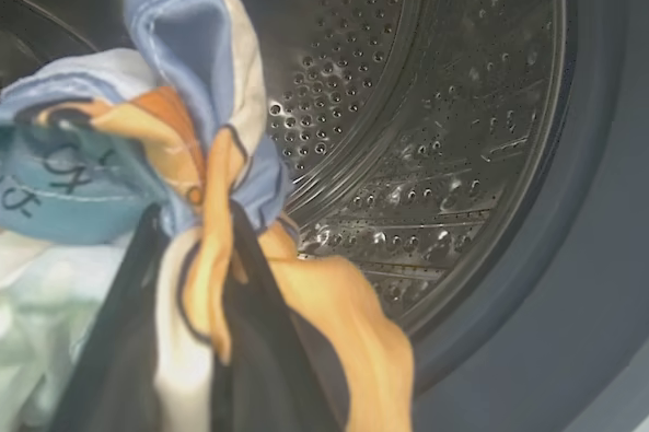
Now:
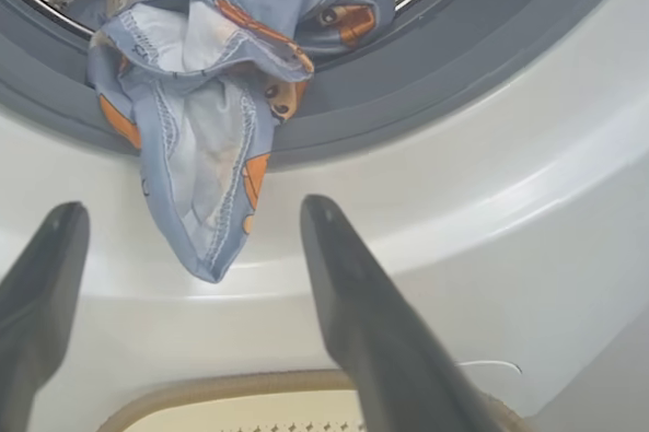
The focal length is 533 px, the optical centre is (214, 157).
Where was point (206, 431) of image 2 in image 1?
out of view
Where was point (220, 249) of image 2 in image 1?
out of view
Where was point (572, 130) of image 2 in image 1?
out of view
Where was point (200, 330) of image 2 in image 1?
out of view
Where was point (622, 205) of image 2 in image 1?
out of view
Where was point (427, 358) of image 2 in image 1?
on the gripper
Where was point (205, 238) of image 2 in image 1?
out of view
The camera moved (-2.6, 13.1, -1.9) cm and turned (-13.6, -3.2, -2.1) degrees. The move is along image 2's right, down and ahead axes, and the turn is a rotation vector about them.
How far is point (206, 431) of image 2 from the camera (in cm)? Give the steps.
In image 1: out of view, so can't triangulate
Depth ≈ 35.0 cm
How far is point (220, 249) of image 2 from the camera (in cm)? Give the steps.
In image 1: out of view, so can't triangulate
Depth ≈ 20.9 cm
